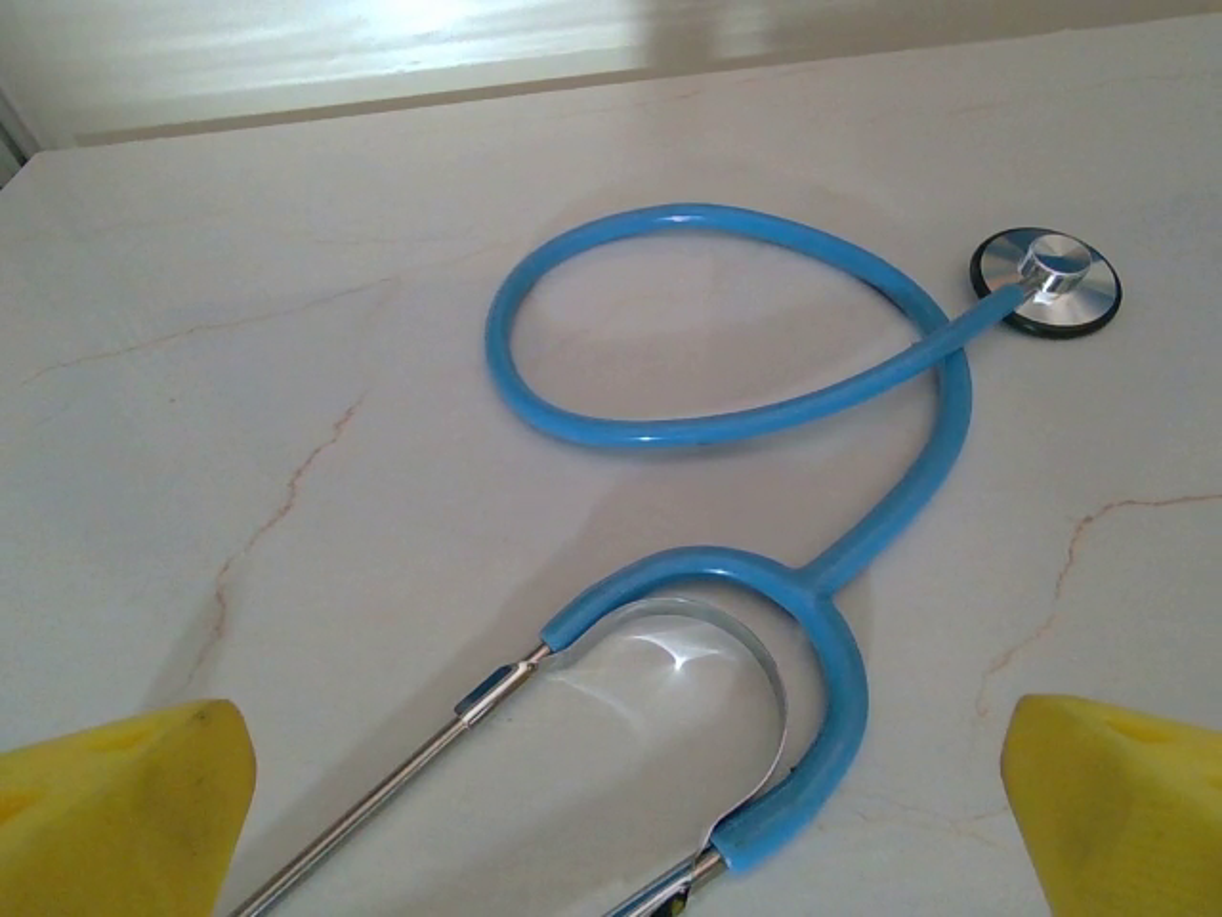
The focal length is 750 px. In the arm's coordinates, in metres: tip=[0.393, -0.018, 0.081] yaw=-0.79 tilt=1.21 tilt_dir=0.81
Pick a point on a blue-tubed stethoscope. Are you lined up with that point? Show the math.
Blue-tubed stethoscope: at (760, 419)
Going straight down, the gripper lands at: (648, 881)
Gap right in the picture ≈ 0.035 m
Gap up in the picture ≈ 0.112 m
Picture right, in the arm's axes = (cos(yaw), sin(yaw)) = (cos(-0.79), sin(-0.79)) = (0.704, -0.710)
Picture up, in the arm's axes = (-sin(yaw), cos(yaw)) = (0.710, 0.704)
Move = gap right * picture right + gap up * picture up = 0.035 * (0.704, -0.710) + 0.112 * (0.710, 0.704) = (0.104, 0.054) m
New position = tip + move = (0.393, -0.018) + (0.104, 0.054) = (0.497, 0.036) m
Distance to move = sqrt(0.104^2 + 0.054^2) = 0.117 m
Lined up (within 0.02 m)? 0.117 >= 0.02, so no
